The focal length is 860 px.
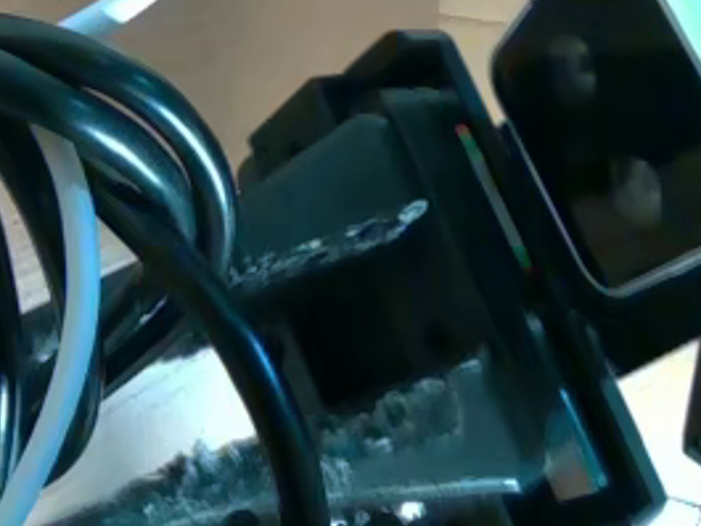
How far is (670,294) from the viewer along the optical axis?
131 mm

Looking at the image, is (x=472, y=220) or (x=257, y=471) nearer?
(x=257, y=471)

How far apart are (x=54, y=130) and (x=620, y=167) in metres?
0.074

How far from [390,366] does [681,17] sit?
80 millimetres

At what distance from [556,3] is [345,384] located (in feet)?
0.264

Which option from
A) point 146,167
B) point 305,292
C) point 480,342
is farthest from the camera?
point 305,292

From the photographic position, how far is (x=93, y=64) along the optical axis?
81 mm

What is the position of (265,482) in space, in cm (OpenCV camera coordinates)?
(-1.2, 3.0, 11.9)

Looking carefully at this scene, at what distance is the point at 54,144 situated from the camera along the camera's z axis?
83 millimetres

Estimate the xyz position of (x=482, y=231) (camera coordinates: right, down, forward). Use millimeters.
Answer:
(22, -5, 148)

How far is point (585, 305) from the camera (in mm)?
151

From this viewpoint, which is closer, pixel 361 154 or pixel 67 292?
pixel 67 292

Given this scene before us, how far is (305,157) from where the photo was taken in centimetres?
14.1

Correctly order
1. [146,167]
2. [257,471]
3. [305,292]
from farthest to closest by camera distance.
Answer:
[305,292] > [257,471] > [146,167]

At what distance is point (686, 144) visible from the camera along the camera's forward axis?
103 mm

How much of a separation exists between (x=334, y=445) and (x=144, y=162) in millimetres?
59

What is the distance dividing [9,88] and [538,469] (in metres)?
0.096

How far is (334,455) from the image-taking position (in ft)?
0.412

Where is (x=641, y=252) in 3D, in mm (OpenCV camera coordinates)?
(40, -1, 120)

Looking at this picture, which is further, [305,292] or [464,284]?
[305,292]

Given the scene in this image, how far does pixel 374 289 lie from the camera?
0.154 m

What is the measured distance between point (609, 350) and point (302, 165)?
0.207 feet

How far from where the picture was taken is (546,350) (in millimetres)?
149
